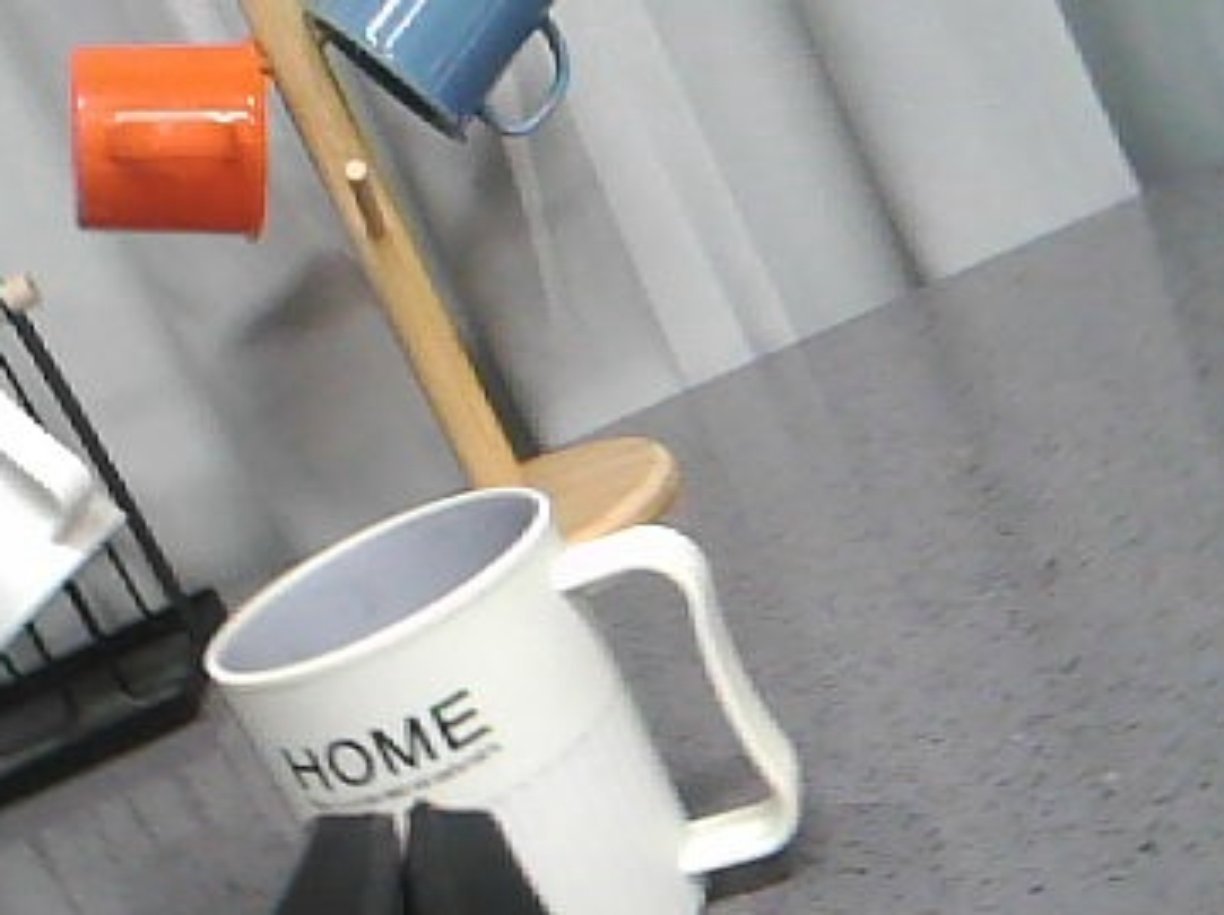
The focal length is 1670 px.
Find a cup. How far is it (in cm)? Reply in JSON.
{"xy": [489, 723], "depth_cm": 33.3}
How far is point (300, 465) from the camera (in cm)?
80.6
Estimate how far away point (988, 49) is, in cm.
70.3
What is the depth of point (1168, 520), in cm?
44.2
